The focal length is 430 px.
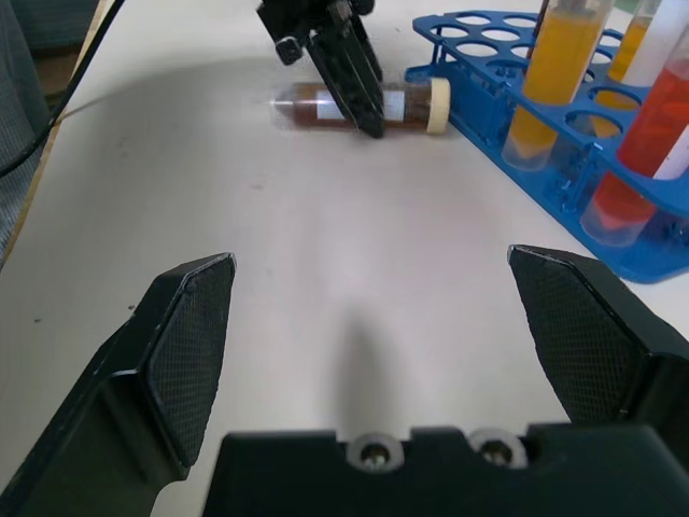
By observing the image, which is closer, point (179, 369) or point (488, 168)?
point (179, 369)

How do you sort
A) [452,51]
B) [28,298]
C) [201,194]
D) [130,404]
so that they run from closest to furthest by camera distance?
[130,404] < [28,298] < [201,194] < [452,51]

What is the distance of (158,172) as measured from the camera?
9.57 inches

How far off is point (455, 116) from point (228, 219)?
0.546 ft

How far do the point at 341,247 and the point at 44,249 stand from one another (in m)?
0.140

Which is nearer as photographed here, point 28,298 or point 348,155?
point 28,298

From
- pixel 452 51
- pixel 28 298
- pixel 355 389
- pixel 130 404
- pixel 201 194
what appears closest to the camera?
pixel 130 404

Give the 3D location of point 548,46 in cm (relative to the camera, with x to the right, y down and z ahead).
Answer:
(10.5, -10.7, 21.2)

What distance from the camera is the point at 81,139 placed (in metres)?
0.266

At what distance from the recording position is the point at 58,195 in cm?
22.7

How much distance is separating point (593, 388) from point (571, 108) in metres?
0.198

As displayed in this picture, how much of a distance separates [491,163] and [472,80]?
0.052m

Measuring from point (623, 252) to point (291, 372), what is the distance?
170 mm

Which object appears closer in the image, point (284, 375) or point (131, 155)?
point (284, 375)

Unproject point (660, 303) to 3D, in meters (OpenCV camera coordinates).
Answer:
(0.144, 0.020, 0.188)

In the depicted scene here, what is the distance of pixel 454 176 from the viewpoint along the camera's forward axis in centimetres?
25.1

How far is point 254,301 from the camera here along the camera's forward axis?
18.0 centimetres

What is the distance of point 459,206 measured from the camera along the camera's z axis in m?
0.231

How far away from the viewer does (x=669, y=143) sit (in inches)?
6.71

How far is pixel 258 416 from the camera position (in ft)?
0.475

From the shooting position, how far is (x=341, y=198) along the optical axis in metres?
0.232

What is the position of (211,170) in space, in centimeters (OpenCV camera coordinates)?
(-7.4, -5.1, 24.6)

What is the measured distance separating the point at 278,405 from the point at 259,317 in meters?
0.039
